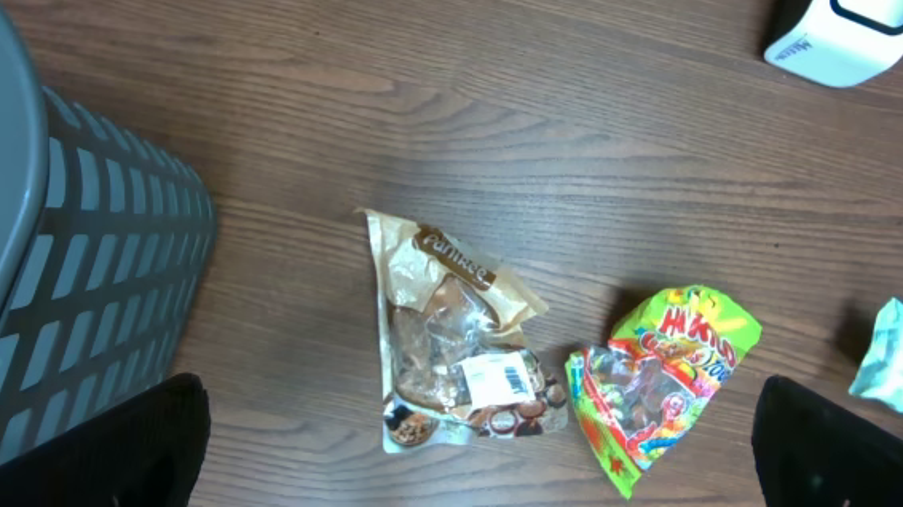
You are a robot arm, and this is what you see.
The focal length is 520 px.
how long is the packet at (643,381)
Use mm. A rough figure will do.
155 millimetres
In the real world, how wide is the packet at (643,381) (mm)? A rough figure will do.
92 millimetres
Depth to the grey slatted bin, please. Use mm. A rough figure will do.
216 millimetres
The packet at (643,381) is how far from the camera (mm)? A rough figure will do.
401 millimetres
